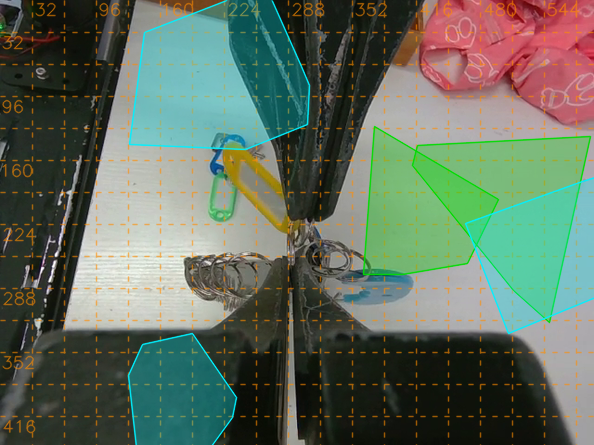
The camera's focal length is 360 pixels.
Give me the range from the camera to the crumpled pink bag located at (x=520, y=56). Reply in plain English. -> The z-distance from the camera to the crumpled pink bag located at (x=520, y=56) is 46.6 centimetres.
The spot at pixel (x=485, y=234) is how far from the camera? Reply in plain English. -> The depth at the spot at pixel (x=485, y=234) is 38.2 centimetres.
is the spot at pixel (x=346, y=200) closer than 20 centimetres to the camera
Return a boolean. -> false
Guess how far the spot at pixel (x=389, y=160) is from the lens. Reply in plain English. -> The spot at pixel (x=389, y=160) appears at a camera distance of 39.4 centimetres.
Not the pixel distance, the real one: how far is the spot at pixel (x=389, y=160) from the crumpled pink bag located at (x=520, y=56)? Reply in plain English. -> The crumpled pink bag located at (x=520, y=56) lies at a distance from the spot at pixel (x=389, y=160) of about 25.2 centimetres.
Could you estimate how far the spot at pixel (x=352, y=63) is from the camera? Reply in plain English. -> In this image, the depth of the spot at pixel (x=352, y=63) is roughly 10.4 centimetres.
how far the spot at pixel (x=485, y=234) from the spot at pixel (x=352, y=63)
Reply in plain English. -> The actual distance between the spot at pixel (x=485, y=234) and the spot at pixel (x=352, y=63) is close to 33.9 centimetres.
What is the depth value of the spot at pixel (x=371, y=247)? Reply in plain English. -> Seen from the camera, the spot at pixel (x=371, y=247) lies at a depth of 34.7 centimetres.
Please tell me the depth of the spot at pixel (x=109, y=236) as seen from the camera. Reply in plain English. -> The image puts the spot at pixel (x=109, y=236) at a depth of 30.2 centimetres.
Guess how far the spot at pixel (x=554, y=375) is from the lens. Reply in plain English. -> The spot at pixel (x=554, y=375) appears at a camera distance of 33.3 centimetres.
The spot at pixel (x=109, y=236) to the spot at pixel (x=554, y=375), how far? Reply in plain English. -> The 3D distance between the spot at pixel (x=109, y=236) and the spot at pixel (x=554, y=375) comes to 41.7 centimetres.
